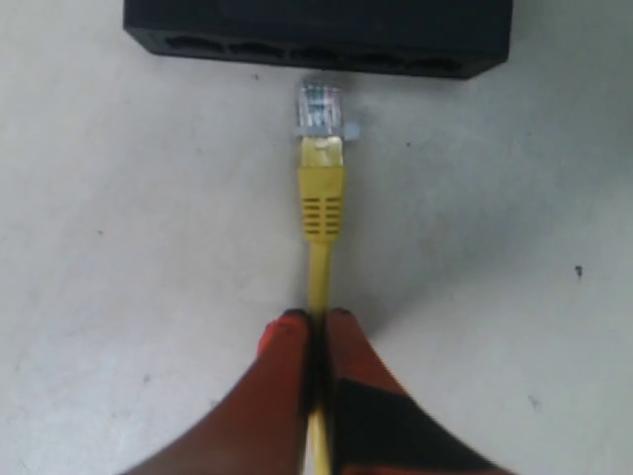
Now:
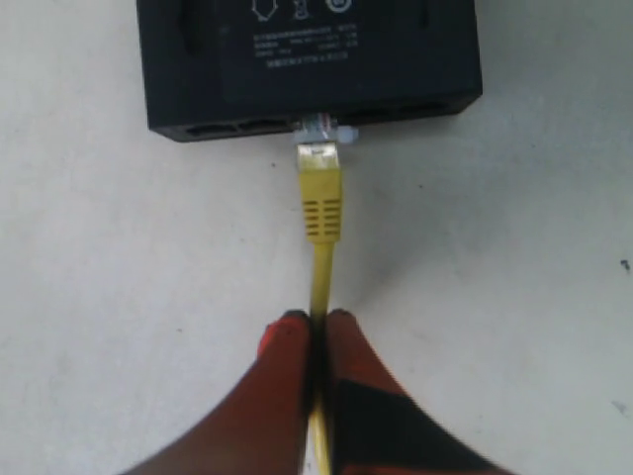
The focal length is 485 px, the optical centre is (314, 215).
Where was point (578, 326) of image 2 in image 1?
[521, 318]
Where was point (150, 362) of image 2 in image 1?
[60, 258]
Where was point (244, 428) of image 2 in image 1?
on the gripper
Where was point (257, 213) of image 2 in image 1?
[227, 121]
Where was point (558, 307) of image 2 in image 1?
[508, 296]
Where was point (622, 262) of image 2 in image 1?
[576, 268]
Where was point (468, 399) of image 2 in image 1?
[398, 367]
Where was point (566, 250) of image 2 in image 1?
[532, 243]
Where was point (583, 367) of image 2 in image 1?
[514, 359]
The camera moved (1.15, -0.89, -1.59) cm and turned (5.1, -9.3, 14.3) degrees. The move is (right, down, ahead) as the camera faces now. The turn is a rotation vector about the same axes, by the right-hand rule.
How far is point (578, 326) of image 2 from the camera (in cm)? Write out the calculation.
Match in image 1: (521, 318)
Lens distortion: small
Without the rotation = (521, 318) rotated by (-5.1, 9.3, -14.3) degrees = (654, 304)
Parallax in x = 654 - 578 = 76 px
Pixels from centre = 654 - 314 = 340 px
Depth = (focal length * move right - pixels from centre * move ahead) / parallax = (485 * 1.15 - 340 * (-1.59)) / 76 = (557.75 - (-540.6)) / 76 = 1098.35 / 76 = 14.5 cm
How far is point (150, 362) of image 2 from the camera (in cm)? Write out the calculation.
Match in image 1: (60, 258)
Lens distortion: small
Without the rotation = (60, 258) rotated by (-5.1, 9.3, -14.3) degrees = (172, 347)
Parallax in x = 172 - 150 = 22 px
Pixels from centre = 172 - 314 = -142 px
Depth = (focal length * move right - pixels from centre * move ahead) / parallax = (485 * 1.15 - (-142) * (-1.59)) / 22 = (557.75 - 225.78) / 22 = 331.97 / 22 = 15.1 cm
